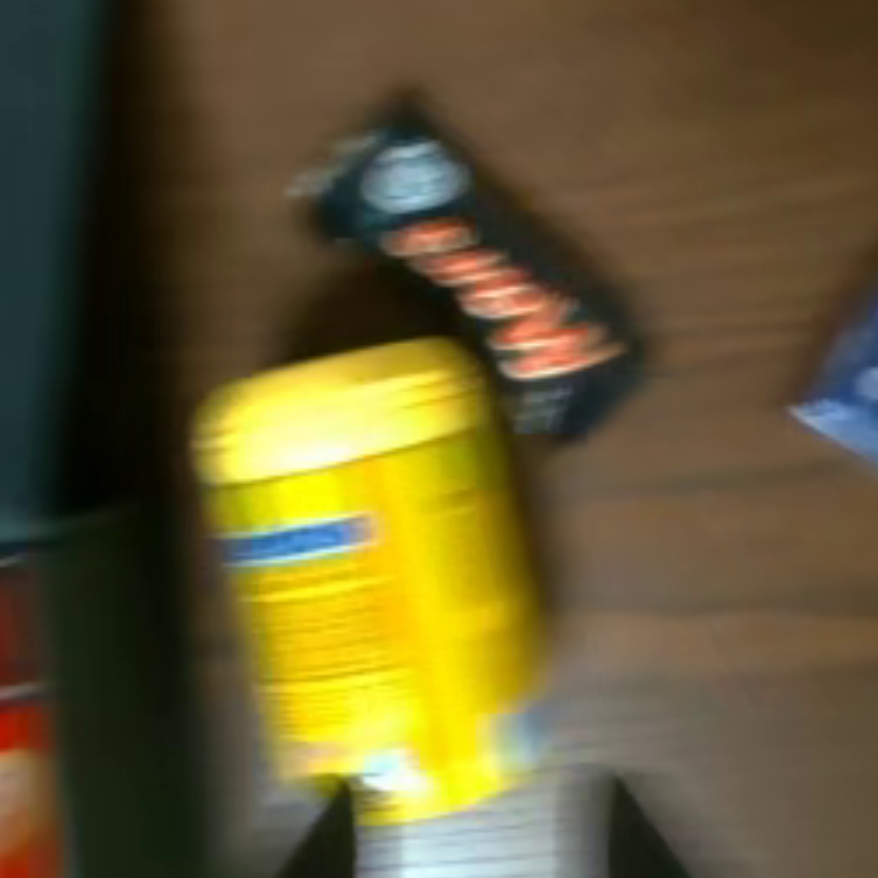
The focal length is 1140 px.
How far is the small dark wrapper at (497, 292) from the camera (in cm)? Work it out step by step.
Actual size ~ 8.4 cm
Edge pixels: (348, 140), (611, 407)
Apparent size = sqrt((611 - 348)**2 + (407 - 140)**2) = 375 px
Depth = focal length * actual size / apparent size = 1140 * 8.4 / 375 = 25.5 cm
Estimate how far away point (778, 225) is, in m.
0.263
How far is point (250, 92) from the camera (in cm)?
27.1
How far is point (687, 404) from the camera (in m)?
0.268
